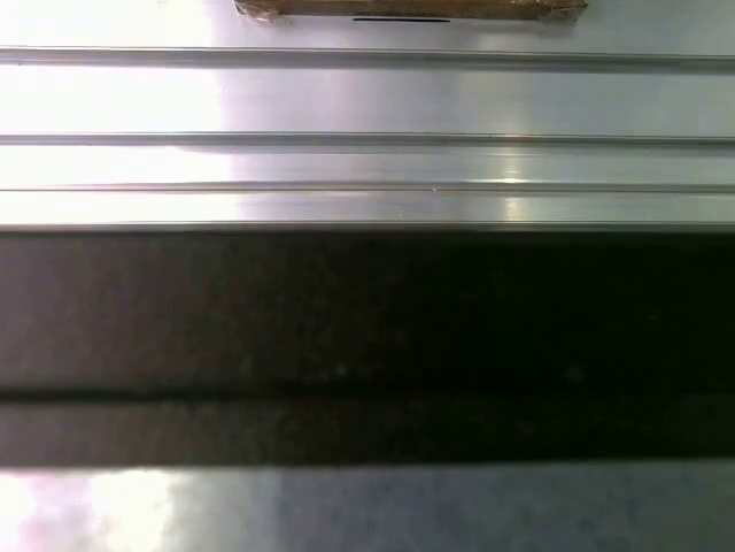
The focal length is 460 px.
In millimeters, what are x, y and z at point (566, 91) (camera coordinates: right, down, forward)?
(93, -87, 209)

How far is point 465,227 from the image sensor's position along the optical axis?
0.698ft

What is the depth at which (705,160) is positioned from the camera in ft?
0.700

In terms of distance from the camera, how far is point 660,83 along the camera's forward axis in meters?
0.211

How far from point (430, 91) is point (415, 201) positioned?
0.165 feet

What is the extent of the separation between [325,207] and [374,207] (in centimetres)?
2.3

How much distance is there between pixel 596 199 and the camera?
212 mm

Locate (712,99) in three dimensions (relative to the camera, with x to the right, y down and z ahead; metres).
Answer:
(0.164, -0.085, 0.212)

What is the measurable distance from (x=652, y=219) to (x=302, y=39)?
7.22 inches

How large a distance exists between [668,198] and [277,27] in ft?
0.651

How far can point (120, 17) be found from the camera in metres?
0.203

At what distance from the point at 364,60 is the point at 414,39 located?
0.080ft

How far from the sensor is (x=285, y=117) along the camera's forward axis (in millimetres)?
204

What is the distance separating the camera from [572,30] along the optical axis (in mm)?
209

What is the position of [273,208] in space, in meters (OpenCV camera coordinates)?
(-0.041, -0.033, 0.207)

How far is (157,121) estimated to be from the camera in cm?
20.3

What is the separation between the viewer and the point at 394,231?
8.39 inches

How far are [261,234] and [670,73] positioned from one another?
0.206 meters
